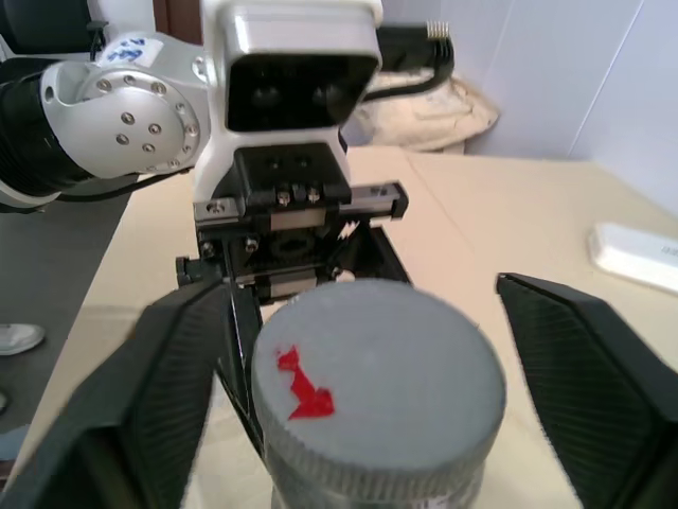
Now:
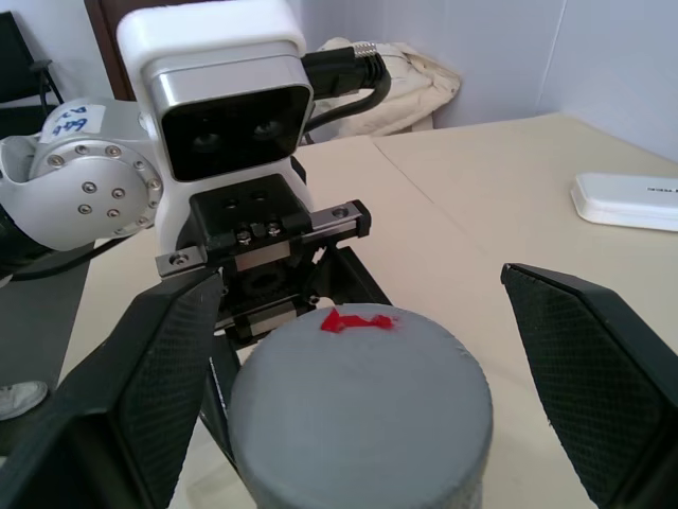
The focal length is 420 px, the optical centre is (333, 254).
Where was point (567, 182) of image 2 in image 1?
[585, 228]
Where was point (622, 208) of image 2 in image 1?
[635, 262]
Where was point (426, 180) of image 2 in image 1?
[450, 201]
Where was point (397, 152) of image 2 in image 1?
[427, 169]
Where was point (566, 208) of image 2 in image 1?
[580, 252]
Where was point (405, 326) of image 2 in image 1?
moved
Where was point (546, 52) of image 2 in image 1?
[587, 101]
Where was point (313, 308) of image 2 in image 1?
[333, 280]
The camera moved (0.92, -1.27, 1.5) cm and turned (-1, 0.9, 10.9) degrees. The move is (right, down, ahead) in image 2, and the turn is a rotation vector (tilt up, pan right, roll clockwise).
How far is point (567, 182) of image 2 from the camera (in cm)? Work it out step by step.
In image 1: (585, 228)
Lens distortion: small
With the camera's turn undone = (585, 228) rotated by (1, -0.9, -10.9) degrees = (567, 175)
Disparity in y = 175 - 182 = -7 px, too small to triangulate
Depth ~ 54.2 cm
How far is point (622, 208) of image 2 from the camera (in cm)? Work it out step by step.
In image 1: (635, 262)
Lens distortion: small
With the camera's turn undone = (635, 262) rotated by (1, -0.9, -10.9) degrees = (621, 199)
Disparity in y = 199 - 208 = -9 px, too small to triangulate
Depth ~ 45.2 cm
